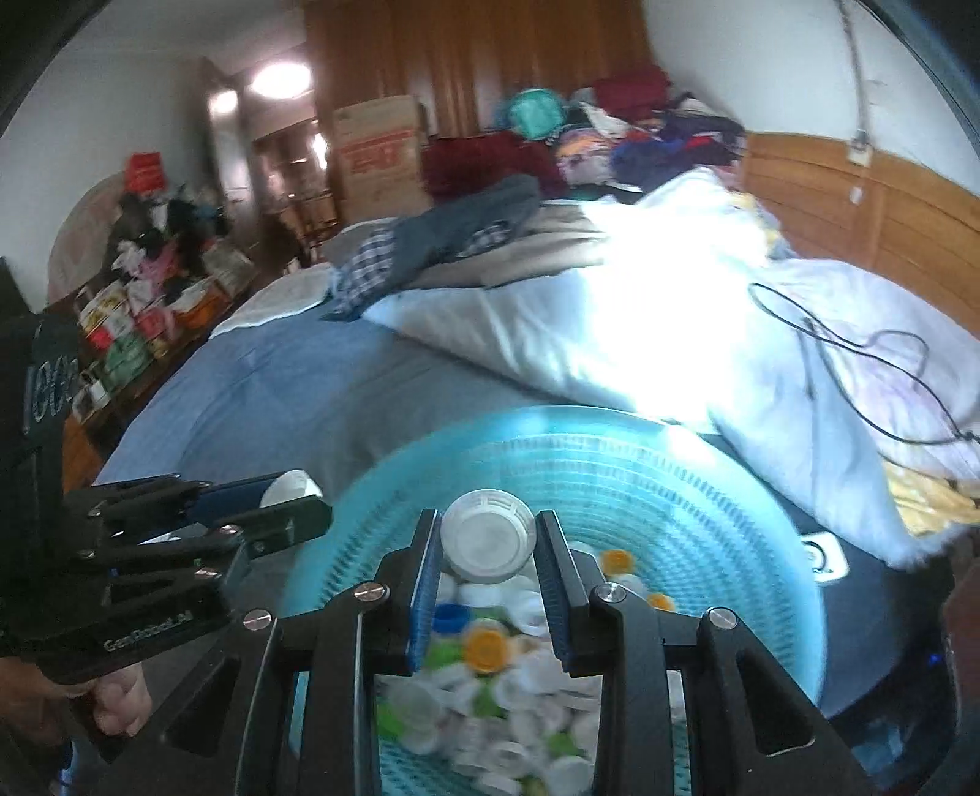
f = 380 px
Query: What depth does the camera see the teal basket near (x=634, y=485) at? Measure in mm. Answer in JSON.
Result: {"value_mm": 313}
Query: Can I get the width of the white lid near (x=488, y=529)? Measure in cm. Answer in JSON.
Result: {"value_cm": 2.9}
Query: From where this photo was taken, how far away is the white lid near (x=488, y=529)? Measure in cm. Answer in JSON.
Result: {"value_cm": 11.0}
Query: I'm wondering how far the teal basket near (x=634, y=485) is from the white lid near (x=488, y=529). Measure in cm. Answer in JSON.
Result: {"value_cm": 24.4}
